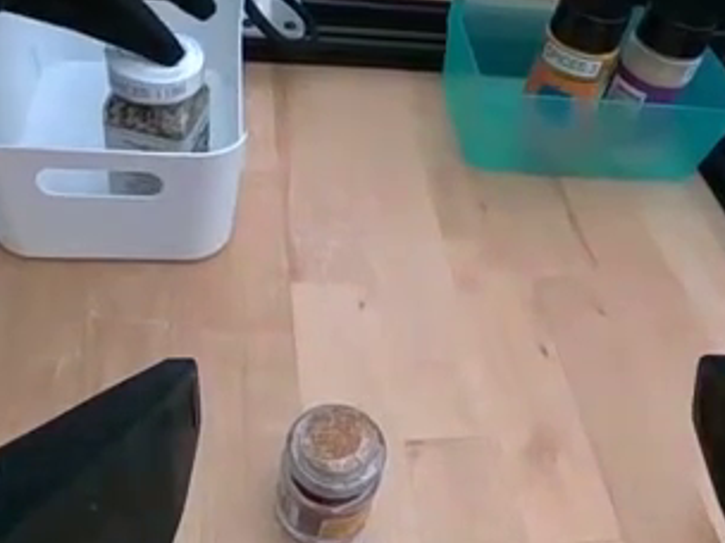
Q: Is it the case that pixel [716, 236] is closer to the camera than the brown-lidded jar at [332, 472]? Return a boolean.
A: False
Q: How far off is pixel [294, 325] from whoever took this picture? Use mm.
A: Approx. 405 millimeters.
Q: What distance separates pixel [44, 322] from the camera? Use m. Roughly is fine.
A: Approx. 0.38 meters.
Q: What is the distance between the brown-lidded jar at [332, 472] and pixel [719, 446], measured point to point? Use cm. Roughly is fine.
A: Approx. 21 centimeters.
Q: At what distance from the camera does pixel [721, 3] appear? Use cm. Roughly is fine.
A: Approx. 126 centimeters.
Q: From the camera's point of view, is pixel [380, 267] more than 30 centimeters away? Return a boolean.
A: True
